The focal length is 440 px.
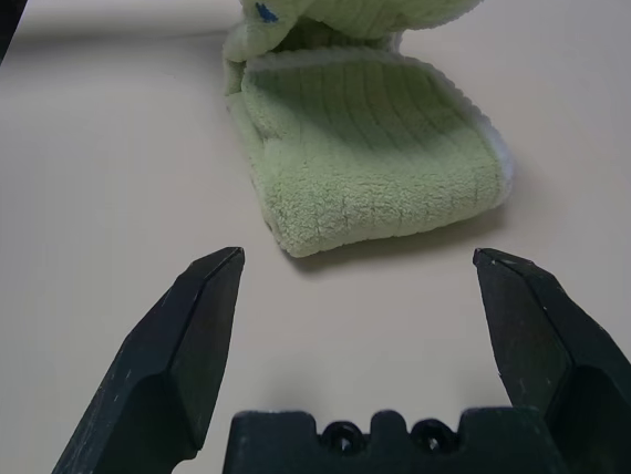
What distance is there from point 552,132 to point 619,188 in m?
0.058

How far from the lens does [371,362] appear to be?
6.93 inches

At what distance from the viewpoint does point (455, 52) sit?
35.9 centimetres

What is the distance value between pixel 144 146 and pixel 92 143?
2.9 cm

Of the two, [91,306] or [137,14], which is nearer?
[91,306]

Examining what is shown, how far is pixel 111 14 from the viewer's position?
34.4 centimetres

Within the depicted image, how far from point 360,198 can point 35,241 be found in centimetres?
15.1

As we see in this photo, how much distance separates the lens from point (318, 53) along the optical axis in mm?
258

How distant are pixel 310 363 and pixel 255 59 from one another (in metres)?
0.177

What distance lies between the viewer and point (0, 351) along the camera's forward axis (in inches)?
6.43

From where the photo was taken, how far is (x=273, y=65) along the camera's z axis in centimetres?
25.0

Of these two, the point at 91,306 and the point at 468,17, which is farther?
the point at 468,17

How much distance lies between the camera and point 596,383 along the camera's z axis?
0.248 ft

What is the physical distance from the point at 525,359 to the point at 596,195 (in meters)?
0.213

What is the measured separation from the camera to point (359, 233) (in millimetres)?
202

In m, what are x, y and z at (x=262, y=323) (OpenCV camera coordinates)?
(-0.022, 0.036, 0.182)

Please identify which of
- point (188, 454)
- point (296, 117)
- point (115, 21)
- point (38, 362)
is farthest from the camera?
point (115, 21)

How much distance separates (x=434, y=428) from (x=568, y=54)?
42.6 cm

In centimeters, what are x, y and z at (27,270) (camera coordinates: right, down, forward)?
(-12.6, 1.5, 18.7)

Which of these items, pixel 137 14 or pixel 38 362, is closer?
pixel 38 362

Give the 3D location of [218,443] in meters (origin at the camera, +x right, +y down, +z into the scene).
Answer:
(-0.034, 0.072, 0.152)

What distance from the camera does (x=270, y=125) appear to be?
0.745 feet

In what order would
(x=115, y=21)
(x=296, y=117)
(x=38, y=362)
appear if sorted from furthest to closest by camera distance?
1. (x=115, y=21)
2. (x=296, y=117)
3. (x=38, y=362)
